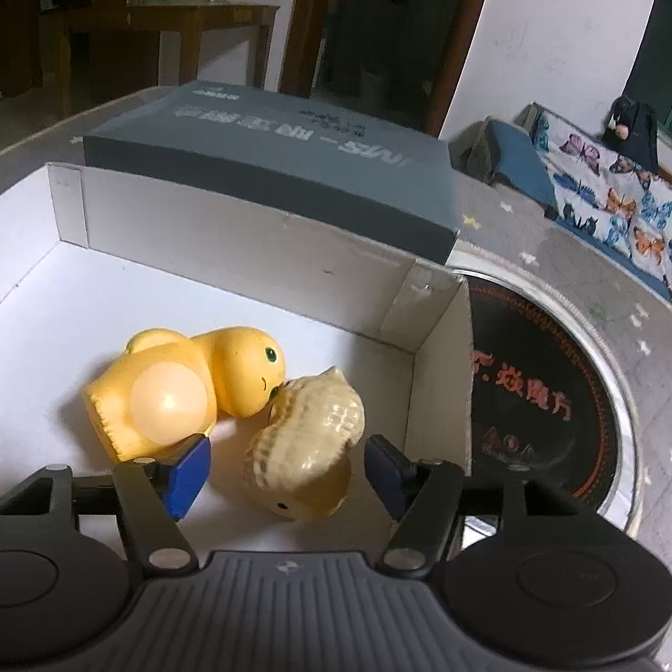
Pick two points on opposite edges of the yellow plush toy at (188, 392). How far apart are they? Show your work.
Physical size ≈ 4.9 cm
Opposite edges: (161, 329), (206, 433)
Size in the image = √((206 − 161)² + (433 − 329)²) = 113 px
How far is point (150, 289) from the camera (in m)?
0.240
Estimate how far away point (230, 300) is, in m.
0.245
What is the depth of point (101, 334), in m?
0.214
